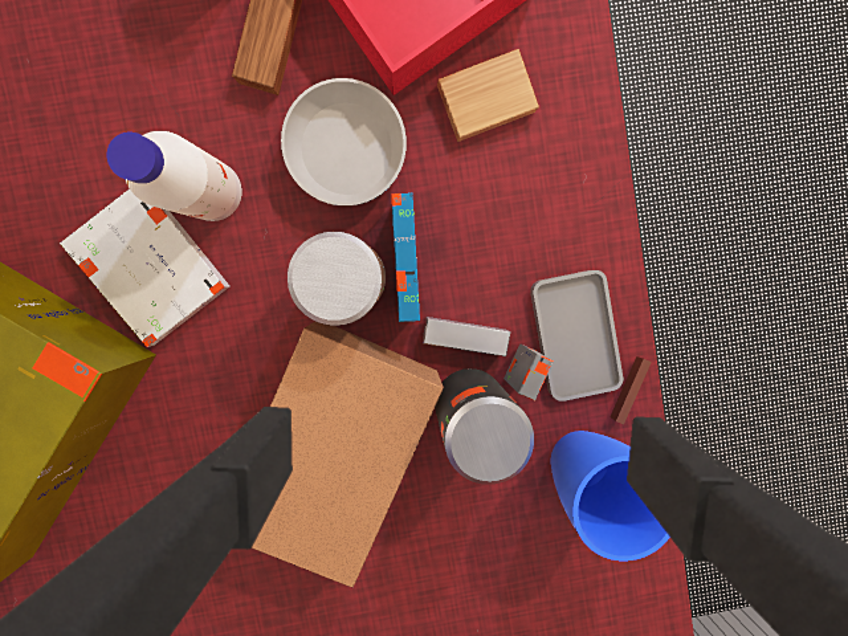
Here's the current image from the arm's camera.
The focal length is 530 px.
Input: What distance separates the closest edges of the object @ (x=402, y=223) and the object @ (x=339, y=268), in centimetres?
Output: 1.0 centimeters.
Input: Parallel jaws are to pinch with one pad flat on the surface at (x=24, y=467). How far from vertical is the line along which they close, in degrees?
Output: 0 deg.
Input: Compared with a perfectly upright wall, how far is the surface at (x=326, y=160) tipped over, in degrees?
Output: 90 deg.
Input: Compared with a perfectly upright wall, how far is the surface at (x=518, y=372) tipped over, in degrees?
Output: 0 deg.
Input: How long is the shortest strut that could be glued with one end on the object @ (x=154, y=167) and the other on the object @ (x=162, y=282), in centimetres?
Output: 1.4 centimeters.
